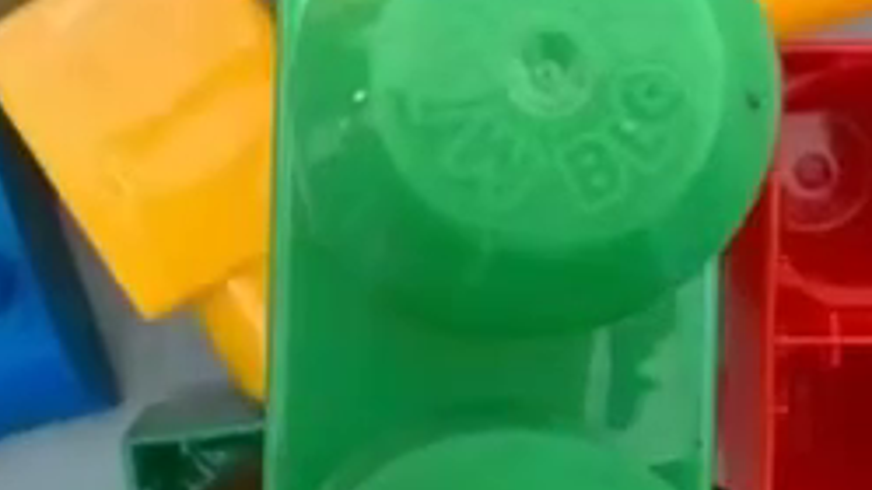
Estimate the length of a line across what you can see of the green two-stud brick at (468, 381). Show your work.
Actual size ≈ 2.9 cm
Edges: (269, 376), (714, 388)
Apparent size = √((714 - 269)² + (388 - 376)²) = 445 px
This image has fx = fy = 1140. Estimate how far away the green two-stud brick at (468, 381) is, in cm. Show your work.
Distance from the camera = focal length · actual size / apparent size = 1140 · 2.9 / 445 = 7.4 cm
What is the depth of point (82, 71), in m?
0.125
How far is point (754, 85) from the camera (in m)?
0.062
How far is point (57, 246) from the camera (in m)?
0.152
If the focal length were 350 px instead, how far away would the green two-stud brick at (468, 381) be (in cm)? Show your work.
Distance from the camera = focal length · actual size / apparent size = 350 · 2.9 / 445 = 2.3 cm
